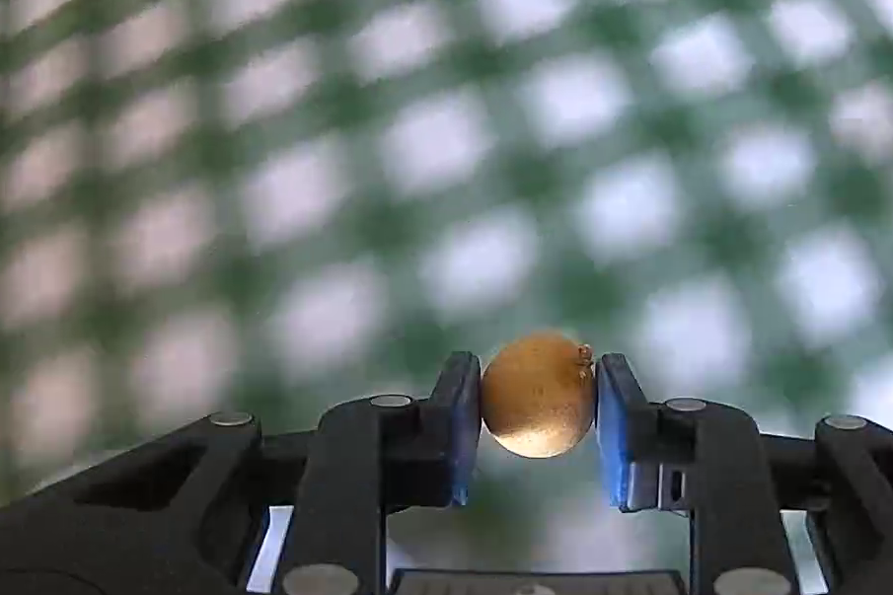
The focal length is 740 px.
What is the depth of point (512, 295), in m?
0.26
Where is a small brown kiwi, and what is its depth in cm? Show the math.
Position in the image: (538, 387)
Edge pixels: (534, 333), (540, 457)
Apparent size = √((540 - 534)² + (457 - 333)²) = 124 px
Real size ≈ 2.3 cm
Depth = focal length · real size / apparent size = 740 · 2.3 / 124 = 13.7 cm
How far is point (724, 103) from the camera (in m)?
0.30
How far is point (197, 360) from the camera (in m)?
0.24
